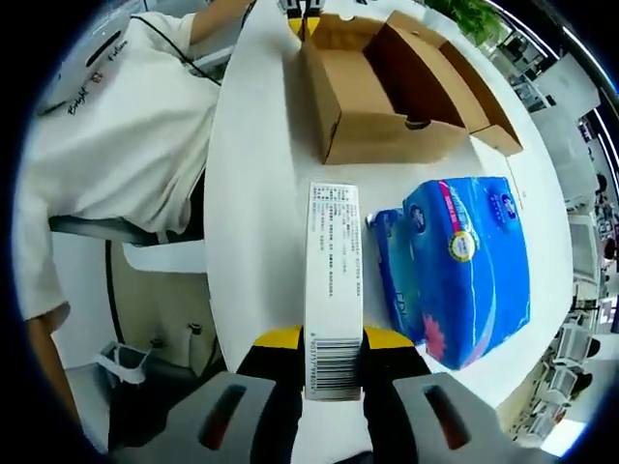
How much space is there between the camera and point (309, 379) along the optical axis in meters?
0.079

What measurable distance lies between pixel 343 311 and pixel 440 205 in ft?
0.285

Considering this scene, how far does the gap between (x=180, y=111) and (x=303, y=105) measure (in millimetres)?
195

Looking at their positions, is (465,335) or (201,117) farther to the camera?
(201,117)

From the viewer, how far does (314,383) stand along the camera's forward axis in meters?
0.078

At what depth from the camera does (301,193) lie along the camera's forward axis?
219mm

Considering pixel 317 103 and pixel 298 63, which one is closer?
pixel 317 103

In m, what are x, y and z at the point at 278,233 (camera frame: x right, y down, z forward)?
(-0.050, -0.002, 0.208)

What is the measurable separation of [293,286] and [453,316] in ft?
0.491

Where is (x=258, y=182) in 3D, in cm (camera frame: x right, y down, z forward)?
(-7.5, -6.0, 21.4)

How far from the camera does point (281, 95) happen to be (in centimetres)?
24.0

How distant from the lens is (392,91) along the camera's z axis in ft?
0.876

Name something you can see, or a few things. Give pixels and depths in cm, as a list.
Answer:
- blue soft pack (475, 266): 10.1 cm
- white tabletop (256, 213): 20.8 cm

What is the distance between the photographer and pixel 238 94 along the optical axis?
0.758 ft

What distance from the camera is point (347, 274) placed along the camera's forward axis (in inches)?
3.73

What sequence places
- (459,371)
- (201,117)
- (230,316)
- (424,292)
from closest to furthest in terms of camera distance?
(424,292)
(230,316)
(459,371)
(201,117)

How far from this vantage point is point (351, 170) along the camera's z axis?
232mm

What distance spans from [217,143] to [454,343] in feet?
1.029
